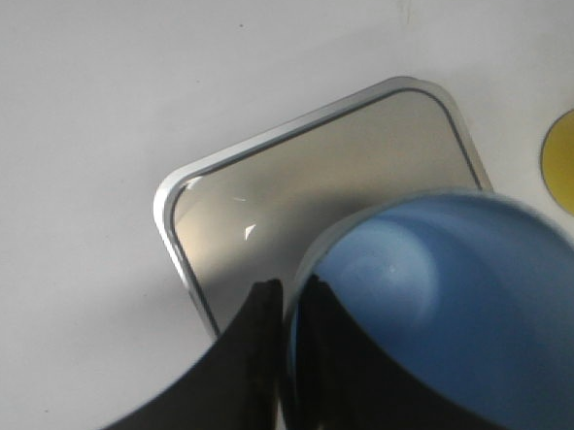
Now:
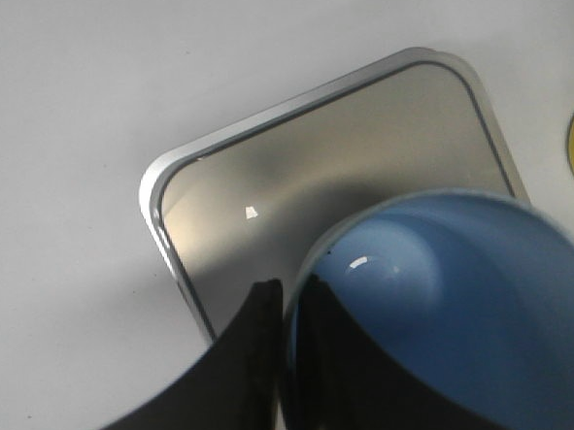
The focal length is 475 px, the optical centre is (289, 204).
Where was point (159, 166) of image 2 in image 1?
[172, 180]
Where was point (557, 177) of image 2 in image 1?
[532, 192]
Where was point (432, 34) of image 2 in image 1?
[416, 64]
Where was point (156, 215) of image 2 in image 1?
[169, 224]
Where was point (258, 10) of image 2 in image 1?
[260, 43]
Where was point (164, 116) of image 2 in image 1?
[175, 137]
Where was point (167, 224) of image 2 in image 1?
[178, 232]
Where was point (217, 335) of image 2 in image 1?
[220, 335]
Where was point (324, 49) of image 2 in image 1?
[319, 78]
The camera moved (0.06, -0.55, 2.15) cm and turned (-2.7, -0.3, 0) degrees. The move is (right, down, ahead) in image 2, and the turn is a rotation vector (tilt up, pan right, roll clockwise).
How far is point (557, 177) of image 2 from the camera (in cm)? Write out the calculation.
Same point in image 1: (532, 192)
Lens distortion: small
Without the rotation = (532, 192) rotated by (2.7, 0.3, 0) degrees = (536, 169)
Disparity in x = 536 - 557 = -21 px
Pixels from centre = 536 - 289 = 247 px
Depth = (focal length * move right - pixels from centre * move ahead) / disparity = (475 * 0.06 - 247 * 2.15) / (-21) = (28.5 - 531.05) / (-21) = -502.55 / (-21) = 23.9 cm
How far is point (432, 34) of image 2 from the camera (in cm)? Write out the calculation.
Same point in image 1: (416, 64)
Lens distortion: small
Without the rotation = (416, 64) rotated by (2.7, 0.3, 0) degrees = (421, 39)
Disparity in x = 421 - 432 = -11 px
Pixels from centre = 421 - 289 = 132 px
Depth = (focal length * move right - pixels from centre * move ahead) / disparity = (475 * 0.06 - 132 * 2.15) / (-11) = (28.5 - 283.8) / (-11) = -255.3 / (-11) = 23.2 cm
